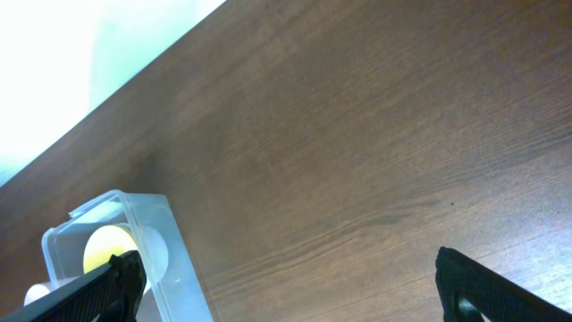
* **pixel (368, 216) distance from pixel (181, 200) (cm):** 29.8
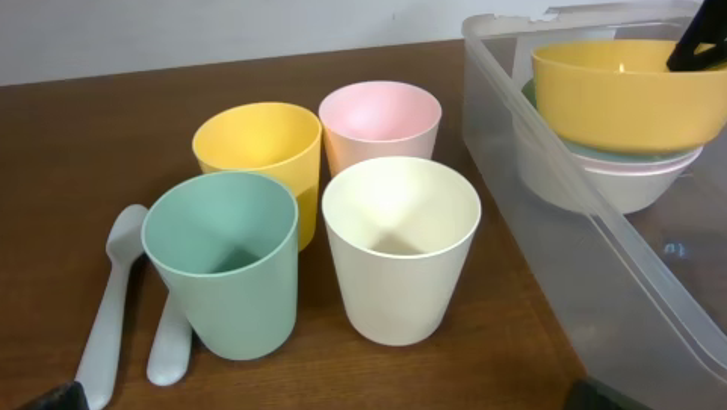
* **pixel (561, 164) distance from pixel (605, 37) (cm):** 21.4
